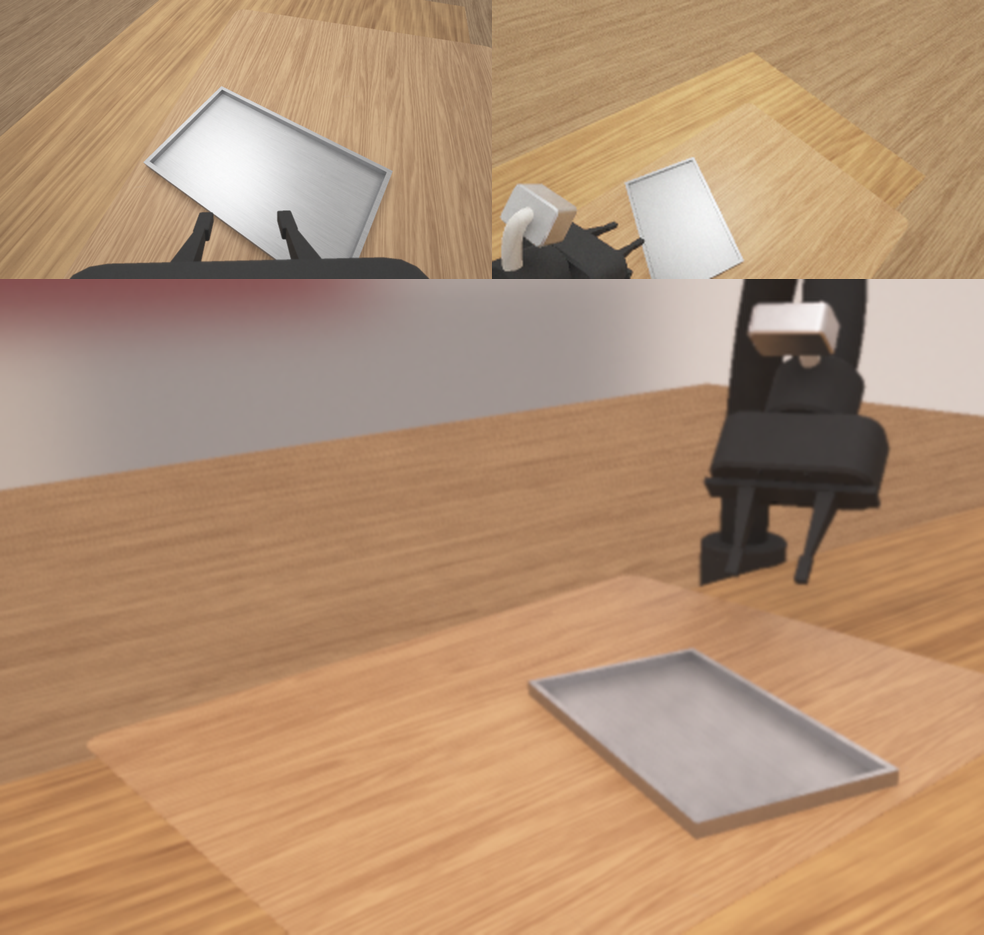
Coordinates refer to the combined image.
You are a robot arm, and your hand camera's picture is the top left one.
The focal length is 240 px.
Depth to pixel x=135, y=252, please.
23.3 cm
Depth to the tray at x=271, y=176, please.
27.0 cm
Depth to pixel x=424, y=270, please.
21.8 cm
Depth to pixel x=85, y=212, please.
25.6 cm
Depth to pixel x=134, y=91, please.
35.5 cm
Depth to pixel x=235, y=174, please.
27.2 cm
